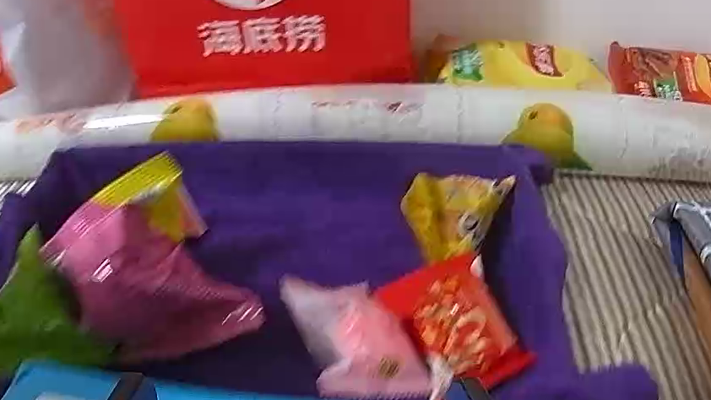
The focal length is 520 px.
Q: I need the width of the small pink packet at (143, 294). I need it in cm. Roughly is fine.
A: 6 centimetres
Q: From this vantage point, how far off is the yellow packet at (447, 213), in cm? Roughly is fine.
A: 25 centimetres
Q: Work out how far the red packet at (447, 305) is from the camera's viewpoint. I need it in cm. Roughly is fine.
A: 23 centimetres
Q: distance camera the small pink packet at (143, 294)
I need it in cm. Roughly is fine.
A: 23 centimetres
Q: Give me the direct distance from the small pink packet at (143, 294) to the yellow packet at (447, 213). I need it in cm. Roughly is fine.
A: 15 centimetres
